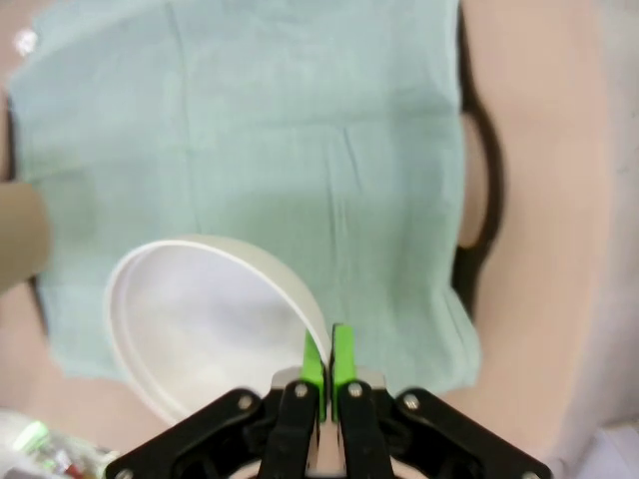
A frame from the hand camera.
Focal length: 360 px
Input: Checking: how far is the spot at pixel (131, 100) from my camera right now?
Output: Approximately 23.1 centimetres.
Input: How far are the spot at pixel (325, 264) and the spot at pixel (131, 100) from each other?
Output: Around 19.1 centimetres, point to point.
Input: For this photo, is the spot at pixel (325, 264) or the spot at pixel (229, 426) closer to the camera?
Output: Should be the spot at pixel (229, 426).
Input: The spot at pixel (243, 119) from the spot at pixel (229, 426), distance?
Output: roughly 19.5 centimetres
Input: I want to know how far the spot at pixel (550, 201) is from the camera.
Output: The depth is 22.6 centimetres.
